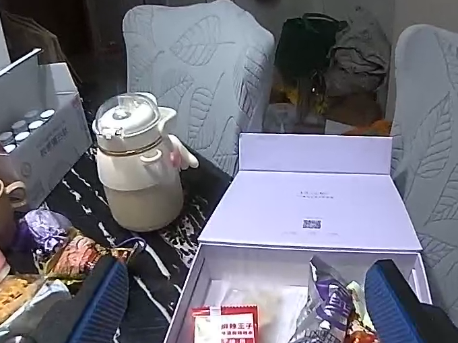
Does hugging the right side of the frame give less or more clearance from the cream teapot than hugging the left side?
More
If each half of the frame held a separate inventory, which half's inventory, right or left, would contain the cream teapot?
Left
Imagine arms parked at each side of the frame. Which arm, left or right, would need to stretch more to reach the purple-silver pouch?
Left
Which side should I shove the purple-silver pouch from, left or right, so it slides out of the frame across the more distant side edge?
Right
